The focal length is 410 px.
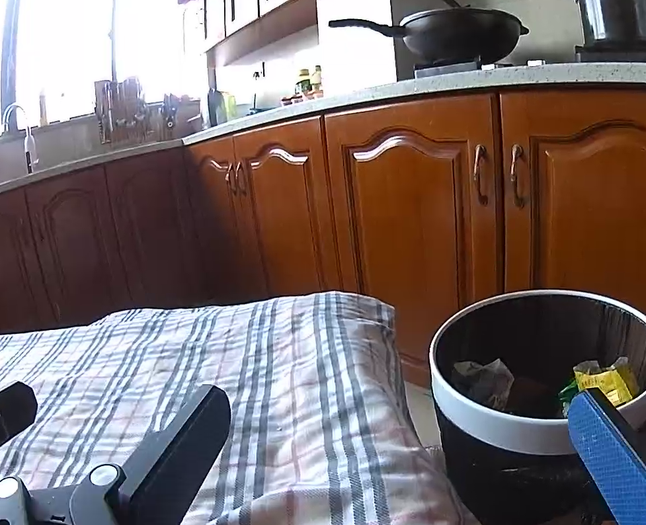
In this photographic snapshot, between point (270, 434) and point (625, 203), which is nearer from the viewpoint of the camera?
point (270, 434)

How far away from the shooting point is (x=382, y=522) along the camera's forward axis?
0.181 m

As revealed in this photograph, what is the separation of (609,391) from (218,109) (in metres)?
1.852

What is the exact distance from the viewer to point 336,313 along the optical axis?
444 mm

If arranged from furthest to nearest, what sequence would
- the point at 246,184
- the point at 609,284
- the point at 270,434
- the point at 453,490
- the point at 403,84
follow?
1. the point at 246,184
2. the point at 403,84
3. the point at 609,284
4. the point at 270,434
5. the point at 453,490

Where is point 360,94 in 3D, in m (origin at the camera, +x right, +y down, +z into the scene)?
(0.072, -0.364, 0.834)

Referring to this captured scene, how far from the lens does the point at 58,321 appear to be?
54.03 inches

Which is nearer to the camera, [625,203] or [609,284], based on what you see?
[625,203]

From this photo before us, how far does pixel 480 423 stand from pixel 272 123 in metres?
1.046

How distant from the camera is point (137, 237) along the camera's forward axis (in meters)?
1.565

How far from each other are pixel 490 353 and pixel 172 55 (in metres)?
2.481

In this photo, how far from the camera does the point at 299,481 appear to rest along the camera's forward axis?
23.3cm

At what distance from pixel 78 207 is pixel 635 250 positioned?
1720 millimetres

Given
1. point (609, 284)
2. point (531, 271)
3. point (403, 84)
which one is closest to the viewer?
point (609, 284)

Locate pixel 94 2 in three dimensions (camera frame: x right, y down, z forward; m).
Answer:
(-1.435, -1.499, 1.764)

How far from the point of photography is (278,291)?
1.351 m

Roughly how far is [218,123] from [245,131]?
0.619 metres

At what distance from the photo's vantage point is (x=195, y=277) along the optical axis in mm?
1752

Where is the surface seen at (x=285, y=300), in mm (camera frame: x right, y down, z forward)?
(-47, 47, 504)

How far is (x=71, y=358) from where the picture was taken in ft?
1.472

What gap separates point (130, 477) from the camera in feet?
0.234

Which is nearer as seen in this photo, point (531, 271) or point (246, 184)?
point (531, 271)

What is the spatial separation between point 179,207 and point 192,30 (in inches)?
42.47
